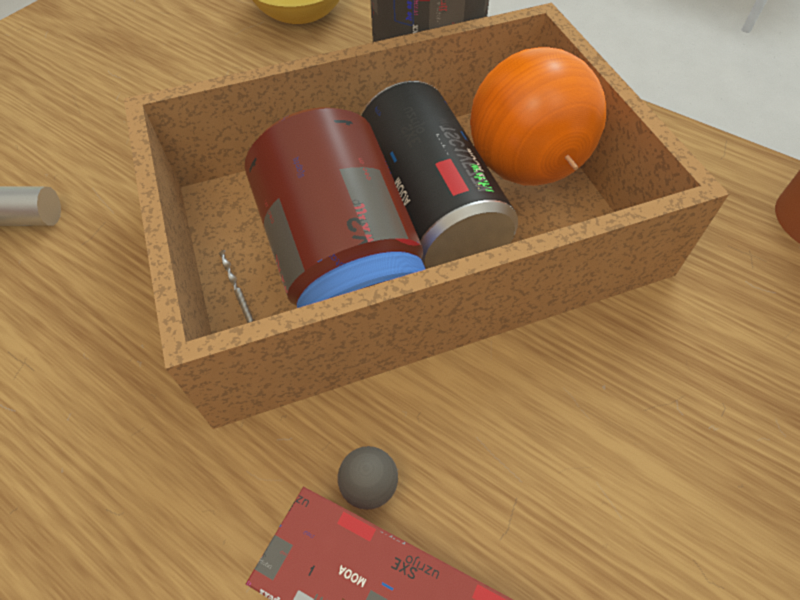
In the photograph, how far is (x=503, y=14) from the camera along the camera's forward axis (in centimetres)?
40.8

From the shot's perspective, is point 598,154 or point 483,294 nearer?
point 483,294

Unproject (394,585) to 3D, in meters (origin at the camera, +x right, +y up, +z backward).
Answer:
(-0.002, -0.119, -0.241)

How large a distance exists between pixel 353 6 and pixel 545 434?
1.447 feet

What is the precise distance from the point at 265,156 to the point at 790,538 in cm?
32.9

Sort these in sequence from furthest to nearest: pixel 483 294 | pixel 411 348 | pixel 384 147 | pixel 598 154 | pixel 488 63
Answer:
pixel 488 63 > pixel 598 154 > pixel 384 147 > pixel 411 348 > pixel 483 294

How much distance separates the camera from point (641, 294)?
14.42 inches

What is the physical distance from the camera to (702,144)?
0.44 metres

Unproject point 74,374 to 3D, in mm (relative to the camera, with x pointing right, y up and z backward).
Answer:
(-192, -44, -340)

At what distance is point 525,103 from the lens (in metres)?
0.32

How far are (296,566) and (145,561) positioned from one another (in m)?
0.09

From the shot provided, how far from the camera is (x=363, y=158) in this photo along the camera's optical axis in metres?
0.31

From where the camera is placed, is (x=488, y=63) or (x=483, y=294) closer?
(x=483, y=294)

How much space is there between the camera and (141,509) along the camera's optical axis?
297 mm

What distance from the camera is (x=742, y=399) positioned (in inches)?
12.86

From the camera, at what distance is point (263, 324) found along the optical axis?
27.0 cm

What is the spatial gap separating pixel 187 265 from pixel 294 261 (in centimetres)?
8.6
